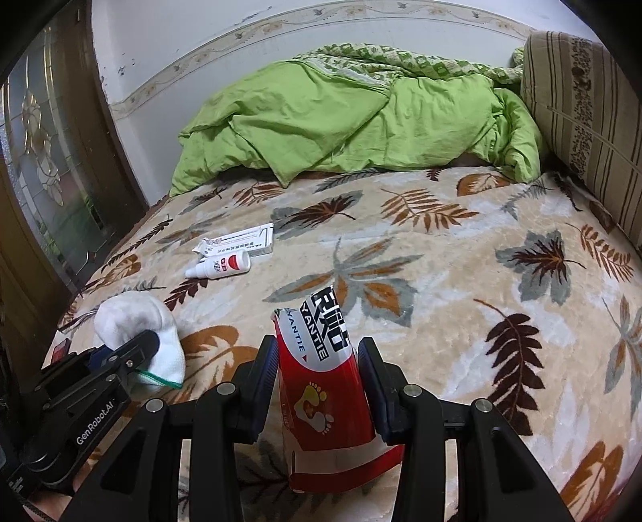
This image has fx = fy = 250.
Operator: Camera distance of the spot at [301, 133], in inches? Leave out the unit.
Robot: 18.5
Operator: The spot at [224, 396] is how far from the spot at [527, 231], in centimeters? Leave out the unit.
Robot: 39.4
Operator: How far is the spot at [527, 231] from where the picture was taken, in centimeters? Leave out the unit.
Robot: 25.4
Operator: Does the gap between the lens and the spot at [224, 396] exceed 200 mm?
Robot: no
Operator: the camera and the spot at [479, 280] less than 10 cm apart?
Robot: no
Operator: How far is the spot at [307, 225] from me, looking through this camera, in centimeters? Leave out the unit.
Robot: 37.4
